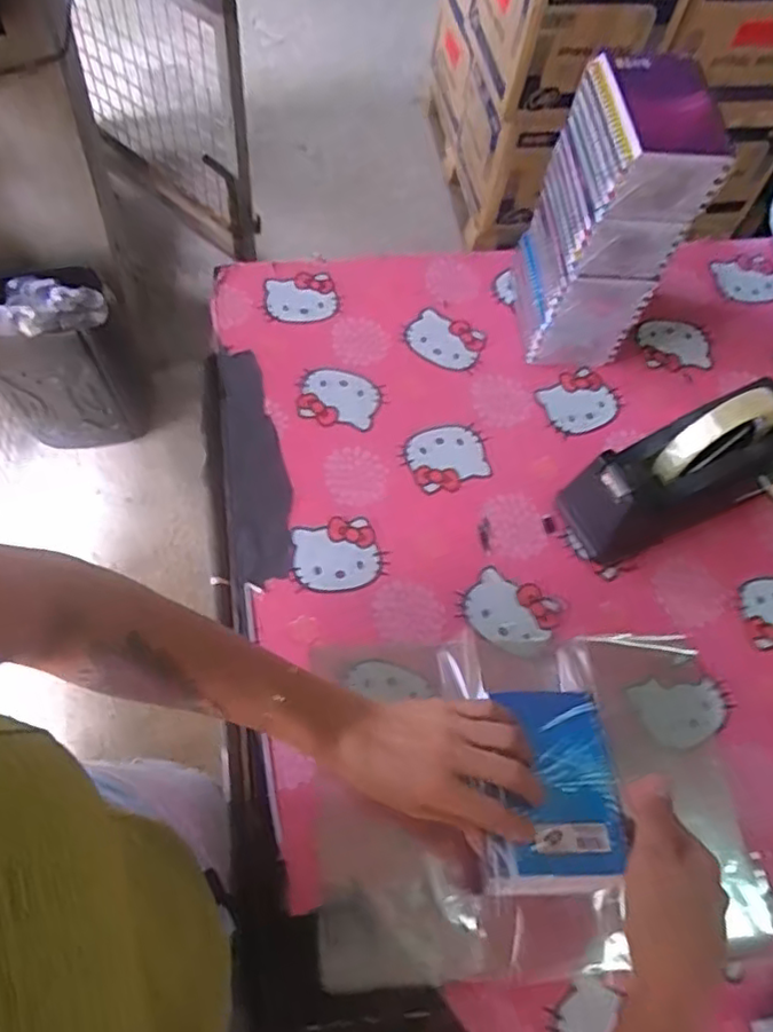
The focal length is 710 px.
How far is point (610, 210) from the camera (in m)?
0.61
